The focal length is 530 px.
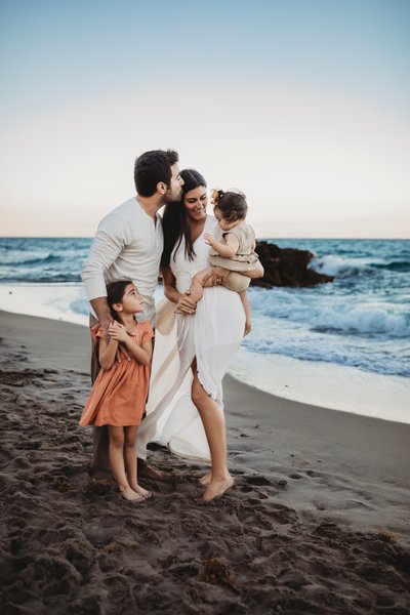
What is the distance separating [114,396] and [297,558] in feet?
4.52

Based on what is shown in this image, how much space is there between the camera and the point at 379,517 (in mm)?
3275

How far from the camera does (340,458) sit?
4320mm

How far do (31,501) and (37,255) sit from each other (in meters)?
37.3

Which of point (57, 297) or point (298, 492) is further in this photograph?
point (57, 297)

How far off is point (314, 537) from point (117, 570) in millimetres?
1118

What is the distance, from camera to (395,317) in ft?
38.5

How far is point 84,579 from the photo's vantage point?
7.95 feet

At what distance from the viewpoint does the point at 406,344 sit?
9.55 metres

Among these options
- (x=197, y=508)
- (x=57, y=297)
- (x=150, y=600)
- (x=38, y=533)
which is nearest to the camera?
(x=150, y=600)

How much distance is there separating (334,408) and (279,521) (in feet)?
8.50

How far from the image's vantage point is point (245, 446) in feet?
14.7

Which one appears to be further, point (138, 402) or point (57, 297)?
point (57, 297)

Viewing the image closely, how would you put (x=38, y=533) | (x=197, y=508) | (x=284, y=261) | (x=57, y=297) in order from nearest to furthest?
(x=38, y=533)
(x=197, y=508)
(x=57, y=297)
(x=284, y=261)

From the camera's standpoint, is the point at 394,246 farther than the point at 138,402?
Yes

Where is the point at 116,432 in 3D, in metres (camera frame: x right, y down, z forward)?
(-0.55, 0.77, 3.30)

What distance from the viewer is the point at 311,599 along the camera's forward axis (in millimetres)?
2363

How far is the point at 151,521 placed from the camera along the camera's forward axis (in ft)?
9.96

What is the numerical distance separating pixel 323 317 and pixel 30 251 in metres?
36.5

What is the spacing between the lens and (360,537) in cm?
296

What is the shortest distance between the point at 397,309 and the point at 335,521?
11784mm

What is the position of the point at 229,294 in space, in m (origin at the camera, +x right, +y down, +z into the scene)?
(0.16, -0.08, 3.54)

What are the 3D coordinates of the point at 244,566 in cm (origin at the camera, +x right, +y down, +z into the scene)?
(19, 127, 262)
